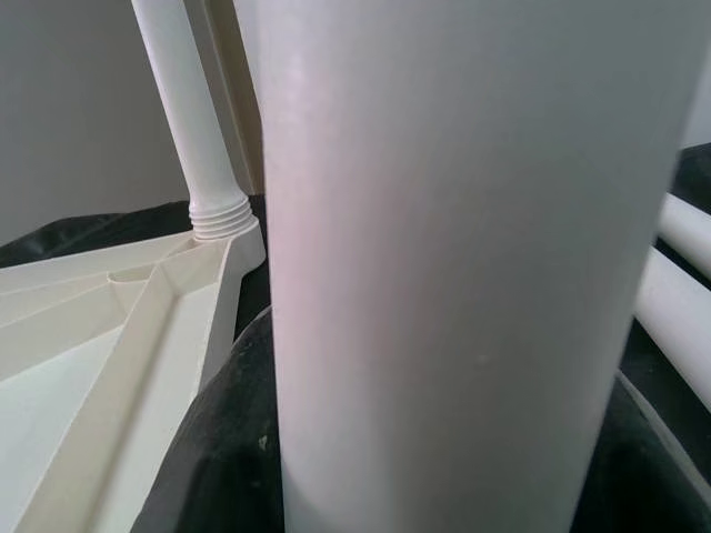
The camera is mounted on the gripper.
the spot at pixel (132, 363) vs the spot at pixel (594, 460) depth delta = 212 mm
